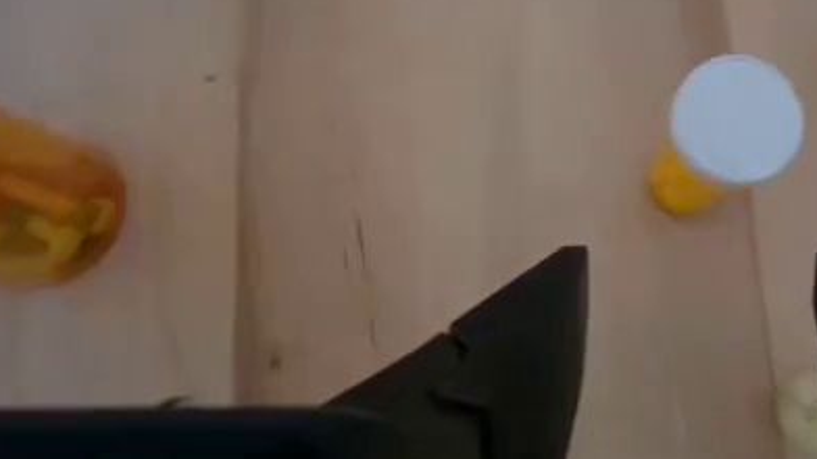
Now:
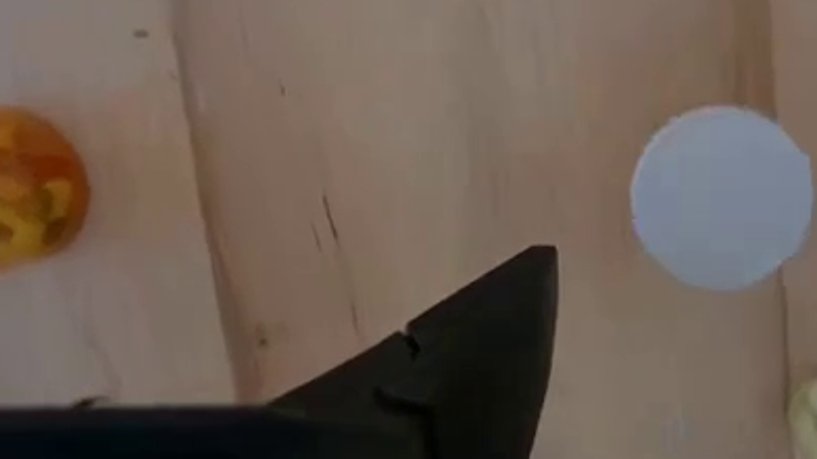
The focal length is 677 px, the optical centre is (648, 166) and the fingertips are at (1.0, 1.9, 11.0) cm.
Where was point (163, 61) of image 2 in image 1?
[226, 101]
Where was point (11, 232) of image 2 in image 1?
[46, 246]
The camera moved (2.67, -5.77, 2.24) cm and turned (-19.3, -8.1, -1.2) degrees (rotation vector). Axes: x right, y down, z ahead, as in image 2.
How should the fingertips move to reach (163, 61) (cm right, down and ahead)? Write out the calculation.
Match in image 1: (226, 101)
Lens distortion: small
With the camera's turn undone = (226, 101) rotated by (19.3, 8.1, 1.2) degrees = (322, -140)
Parallax in y = -140 − 61 = -201 px
Pixels from centre = -140 − 166 = -306 px
Depth = (focal length × move down − pixels from centre × move ahead) / parallax = (677 × (-5.77) − (-306) × 2.24) / (-201) = (-3906.29 − (-685.44)) / (-201) = -3220.85 / (-201) = 16.0 cm
Right of the camera = (x − centre x) × depth / focal length = (163 − 648) × 16.0 / 677 = -11.5 cm
Down from the camera = (y − centre y) × depth / focal length = (61 − 166) × 16.0 / 677 = -2.5 cm
Offset = (right, down, depth) − fingertips = (-11.5, -2.5, 16.0) − (1.0, 1.9, 11.0) = (-12.5, -4.4, 5.0) cm
Would the fingertips close on that exact spot? no
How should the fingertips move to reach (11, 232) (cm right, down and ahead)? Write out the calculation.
Match in image 1: (46, 246)
Lens distortion: small
With the camera's turn undone = (46, 246) rotated by (19.3, 8.1, 1.2) degrees = (191, 8)
Parallax in y = 8 − 232 = -224 px
Pixels from centre = 8 − 166 = -158 px
Depth = (focal length × move down − pixels from centre × move ahead) / parallax = (677 × (-5.77) − (-158) × 2.24) / (-224) = (-3906.29 − (-353.92)) / (-224) = -3552.37 / (-224) = 15.9 cm
Right of the camera ≈ -15.2 cm
Down from the camera ≈ 1.6 cm
Offset = (right, down, depth) − fingertips = (-15.2, 1.6, 15.9) − (1.0, 1.9, 11.0) = (-16.2, -0.3, 4.9) cm
Would the fingertips close on that exact spot? no
